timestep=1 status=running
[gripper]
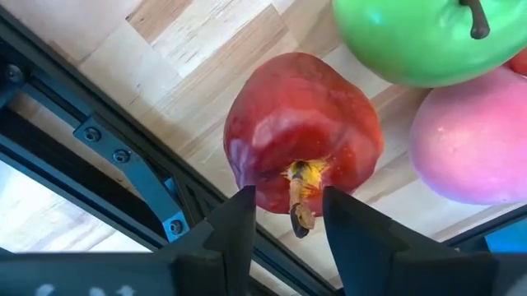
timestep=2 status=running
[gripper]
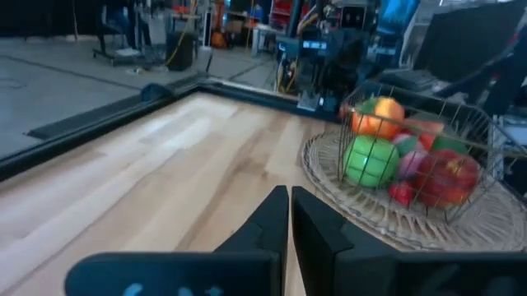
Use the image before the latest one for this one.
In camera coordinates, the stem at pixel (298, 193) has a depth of 10.2 cm.
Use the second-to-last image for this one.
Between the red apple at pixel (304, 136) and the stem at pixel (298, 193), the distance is 2.2 cm.
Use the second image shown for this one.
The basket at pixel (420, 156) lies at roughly 36.2 cm from the camera.
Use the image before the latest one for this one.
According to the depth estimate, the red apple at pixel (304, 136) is 10.0 cm from the camera.
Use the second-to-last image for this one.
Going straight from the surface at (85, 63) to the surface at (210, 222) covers 14.8 cm.
